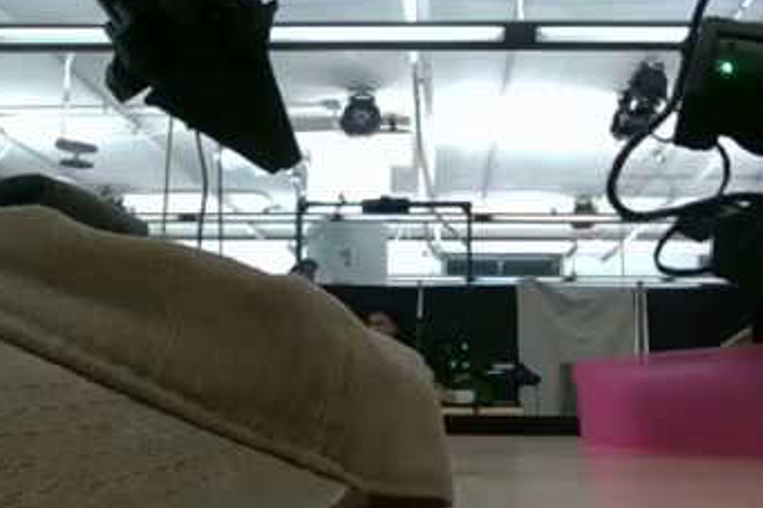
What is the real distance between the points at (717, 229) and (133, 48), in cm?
35.1
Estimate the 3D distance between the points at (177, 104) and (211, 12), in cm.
7.0
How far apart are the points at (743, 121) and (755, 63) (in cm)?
3.2
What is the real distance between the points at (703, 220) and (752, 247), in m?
0.09
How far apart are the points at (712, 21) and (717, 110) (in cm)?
6.0
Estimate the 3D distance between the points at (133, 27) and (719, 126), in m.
0.33
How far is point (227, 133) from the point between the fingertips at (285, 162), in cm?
3.4
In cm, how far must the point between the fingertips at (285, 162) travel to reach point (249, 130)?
3.6
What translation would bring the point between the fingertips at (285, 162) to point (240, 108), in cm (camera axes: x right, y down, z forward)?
-1.4, -1.8, -3.9
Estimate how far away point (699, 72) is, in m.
0.42
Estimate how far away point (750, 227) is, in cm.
43.2
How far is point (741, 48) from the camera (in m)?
0.42
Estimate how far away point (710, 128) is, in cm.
44.3
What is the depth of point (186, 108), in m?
0.38
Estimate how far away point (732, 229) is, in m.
0.43
